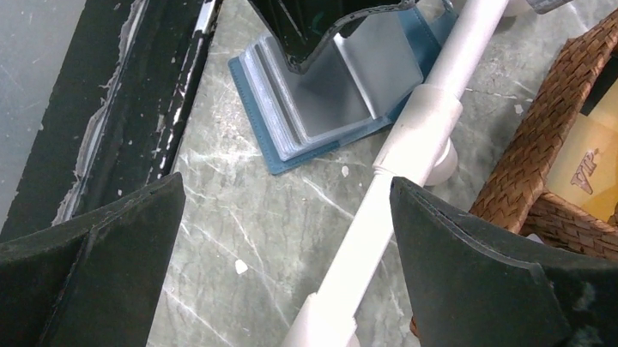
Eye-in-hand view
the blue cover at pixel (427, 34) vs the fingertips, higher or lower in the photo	Higher.
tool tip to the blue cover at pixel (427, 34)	203 mm.
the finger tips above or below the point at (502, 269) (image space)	Above.
